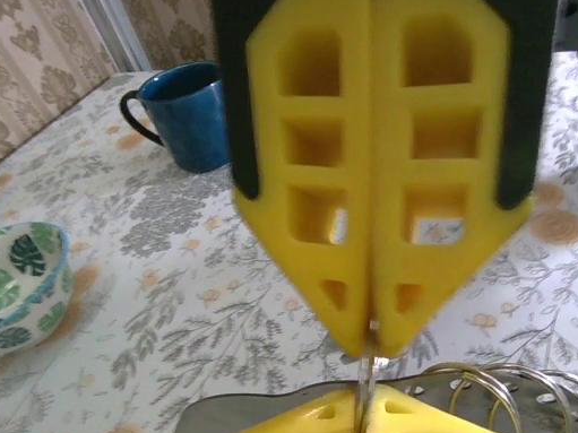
If the two vertical halves of the frame changed places, would the blue mug be found to the right of the centre line?
yes
Would you need to subtract from the blue mug's x-coordinate to reach the centre's x?
no
